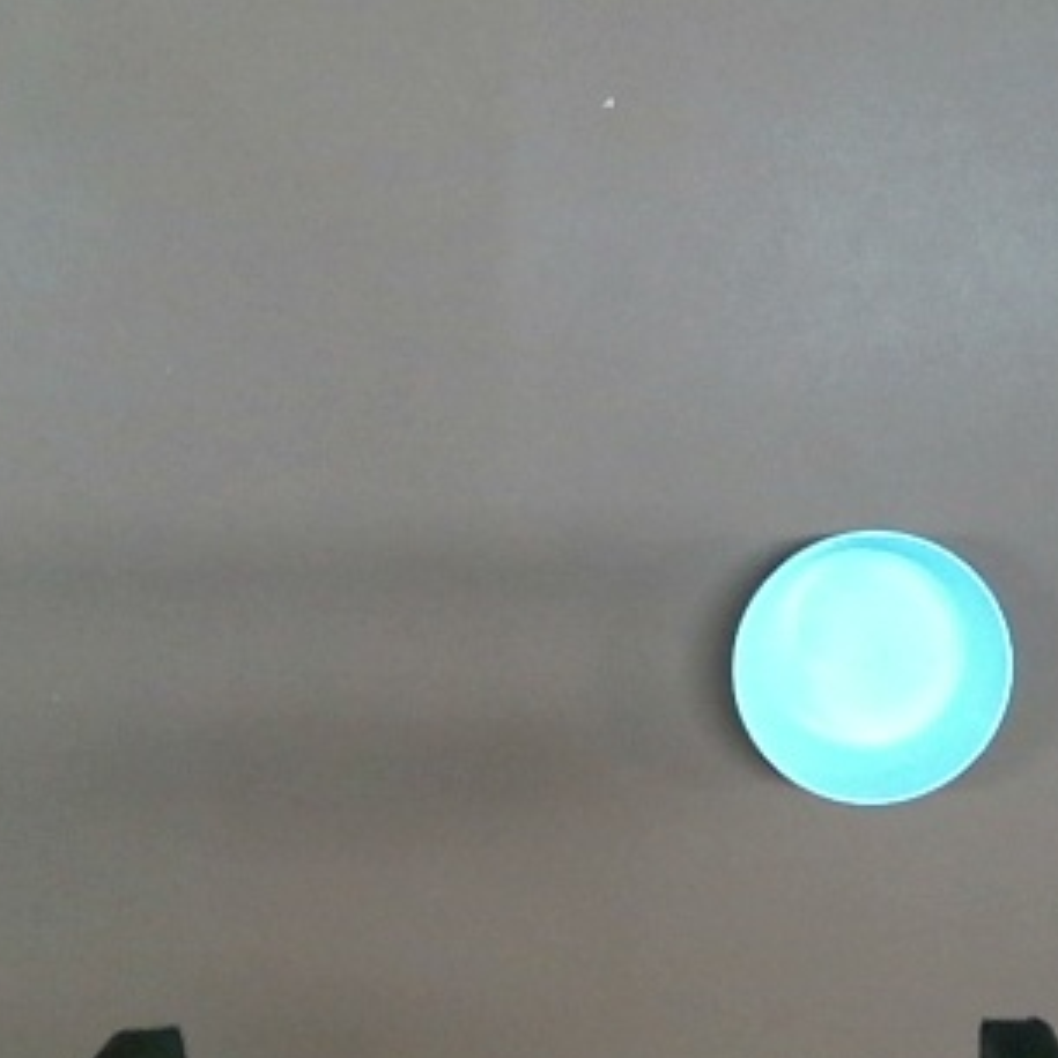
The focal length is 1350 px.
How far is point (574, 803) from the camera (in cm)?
64.0
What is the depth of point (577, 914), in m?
0.646
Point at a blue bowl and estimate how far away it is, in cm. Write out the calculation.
Location: (872, 667)
Endpoints: (733, 669), (1014, 669)
Size in the image = 1014 - 733 = 281 px
True size ≈ 12.3 cm
Distance from the camera = focal length × true size / size in the image = 1350 × 12.3 / 281 = 59.1 cm
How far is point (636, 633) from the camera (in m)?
0.629
